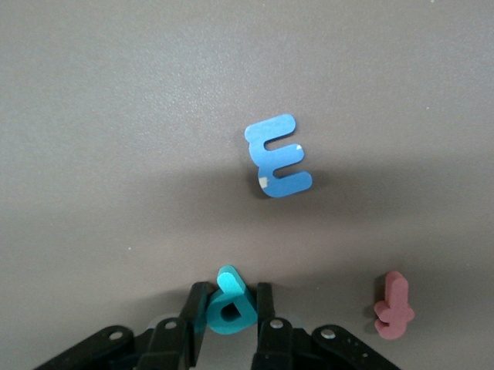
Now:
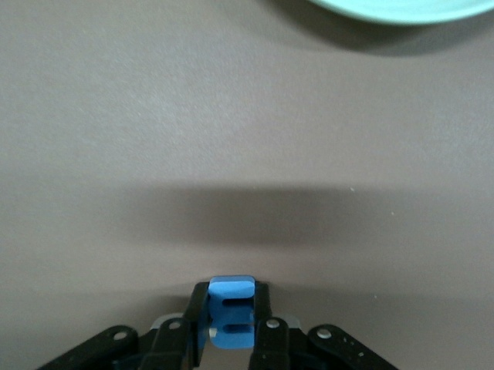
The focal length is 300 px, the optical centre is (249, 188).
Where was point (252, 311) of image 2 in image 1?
moved
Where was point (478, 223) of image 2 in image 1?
out of view
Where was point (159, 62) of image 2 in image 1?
out of view
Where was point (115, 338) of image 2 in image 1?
on the gripper
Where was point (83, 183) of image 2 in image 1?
[83, 40]
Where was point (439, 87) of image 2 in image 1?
out of view
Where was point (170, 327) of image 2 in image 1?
on the gripper
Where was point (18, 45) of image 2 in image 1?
out of view
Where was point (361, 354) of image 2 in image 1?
on the gripper
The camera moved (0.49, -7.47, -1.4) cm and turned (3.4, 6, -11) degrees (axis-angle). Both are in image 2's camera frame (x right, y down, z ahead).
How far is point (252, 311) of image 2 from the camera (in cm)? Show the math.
Match in image 1: it moved, so can't triangulate
Estimated depth: about 14.7 cm
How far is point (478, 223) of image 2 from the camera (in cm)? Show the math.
Match in image 1: out of view, so can't triangulate
Estimated depth: about 16.4 cm
